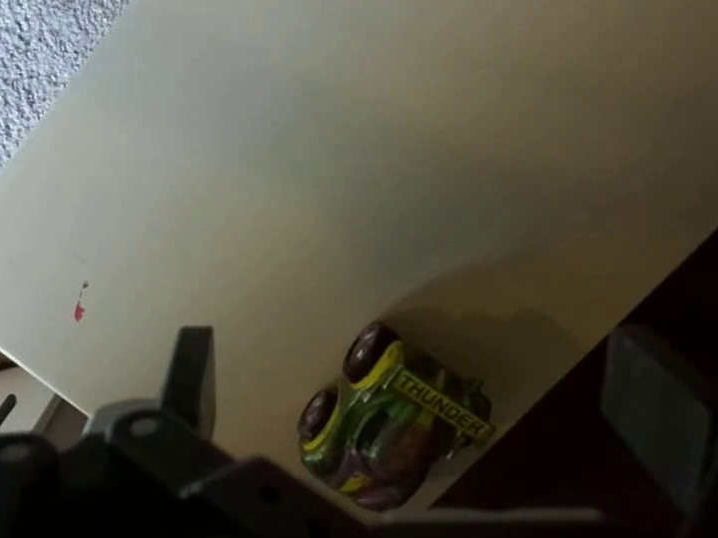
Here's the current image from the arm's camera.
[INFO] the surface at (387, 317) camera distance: 0.348 m
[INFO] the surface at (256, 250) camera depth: 0.331 m
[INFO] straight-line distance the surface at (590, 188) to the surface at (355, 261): 0.109 m
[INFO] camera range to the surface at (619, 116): 0.333 m
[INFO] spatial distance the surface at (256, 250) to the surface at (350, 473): 0.110 m
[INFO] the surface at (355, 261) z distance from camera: 0.338 m
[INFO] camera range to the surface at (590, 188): 0.341 m
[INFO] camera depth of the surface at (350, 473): 0.332 m
